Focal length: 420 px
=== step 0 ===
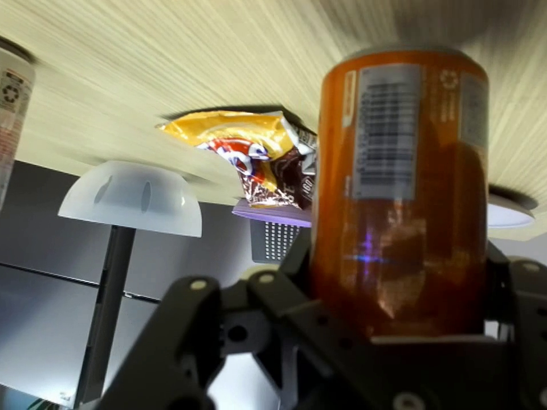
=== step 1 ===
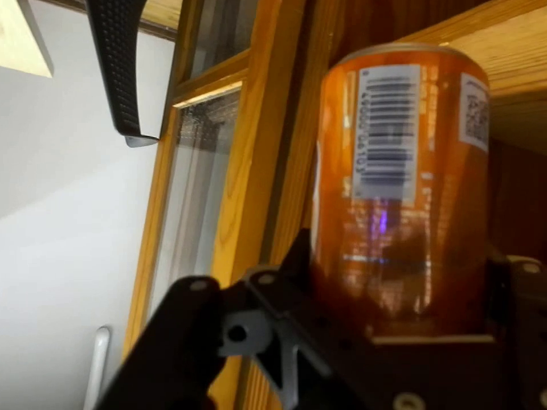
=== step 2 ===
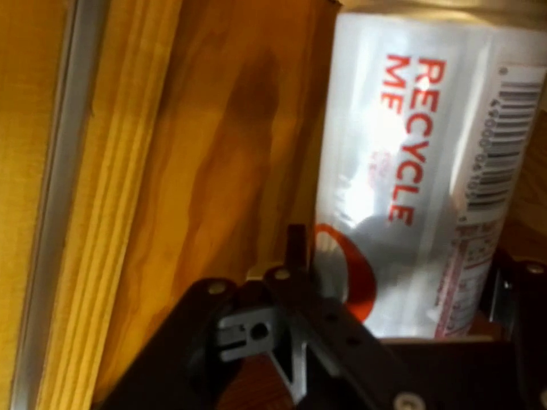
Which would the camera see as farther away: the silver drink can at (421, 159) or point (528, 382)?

silver drink can at (421, 159)

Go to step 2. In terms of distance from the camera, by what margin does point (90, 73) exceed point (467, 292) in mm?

37

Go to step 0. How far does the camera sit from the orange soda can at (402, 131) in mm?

117

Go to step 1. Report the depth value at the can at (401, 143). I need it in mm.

117

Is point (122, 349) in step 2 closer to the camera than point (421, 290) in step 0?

Nope.

